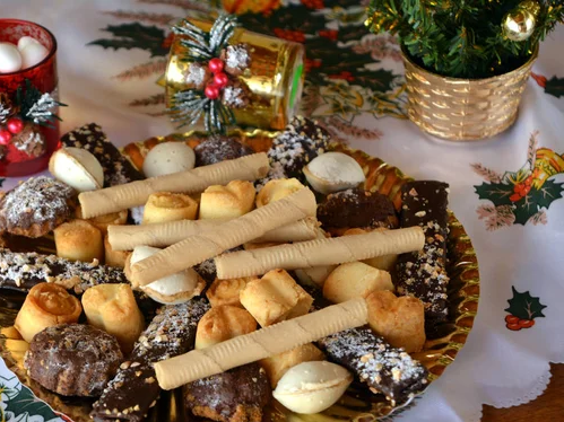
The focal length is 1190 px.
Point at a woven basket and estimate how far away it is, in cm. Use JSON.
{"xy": [463, 102], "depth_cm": 85.2}
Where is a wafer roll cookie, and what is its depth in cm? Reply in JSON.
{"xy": [260, 344], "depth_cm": 65.8}
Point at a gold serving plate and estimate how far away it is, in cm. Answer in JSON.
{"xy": [275, 418], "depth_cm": 65.5}
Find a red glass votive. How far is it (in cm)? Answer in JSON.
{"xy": [10, 87], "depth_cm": 81.4}
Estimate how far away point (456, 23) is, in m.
0.820
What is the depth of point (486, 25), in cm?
83.1
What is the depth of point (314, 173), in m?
0.782
